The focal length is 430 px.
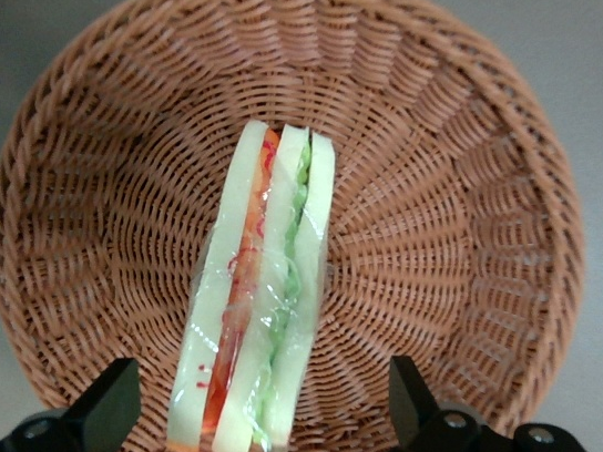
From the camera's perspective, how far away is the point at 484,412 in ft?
0.728

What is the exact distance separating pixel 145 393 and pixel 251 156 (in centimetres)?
16.7

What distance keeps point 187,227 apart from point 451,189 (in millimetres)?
153

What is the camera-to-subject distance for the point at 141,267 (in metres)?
0.262

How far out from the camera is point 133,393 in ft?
0.472

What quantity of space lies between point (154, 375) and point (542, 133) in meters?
0.259

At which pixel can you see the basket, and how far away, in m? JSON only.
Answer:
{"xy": [451, 192], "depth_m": 0.235}

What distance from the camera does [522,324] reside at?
214 millimetres

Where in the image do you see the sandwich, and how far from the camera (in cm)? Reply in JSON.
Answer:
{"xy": [263, 281], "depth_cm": 17.0}

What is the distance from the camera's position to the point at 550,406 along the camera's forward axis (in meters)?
0.268

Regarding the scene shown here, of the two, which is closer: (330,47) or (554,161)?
(554,161)

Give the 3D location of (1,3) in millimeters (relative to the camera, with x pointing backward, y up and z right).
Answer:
(-252, 125, -169)

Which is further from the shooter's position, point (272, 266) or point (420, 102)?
point (420, 102)

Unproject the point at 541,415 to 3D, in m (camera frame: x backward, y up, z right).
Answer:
(-0.270, -0.124, 0.156)

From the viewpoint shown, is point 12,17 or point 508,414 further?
point 12,17

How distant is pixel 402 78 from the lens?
0.211 metres

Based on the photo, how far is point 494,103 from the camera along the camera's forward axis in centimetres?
18.6

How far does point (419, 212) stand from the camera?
23.6 centimetres

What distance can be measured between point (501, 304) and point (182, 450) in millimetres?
172
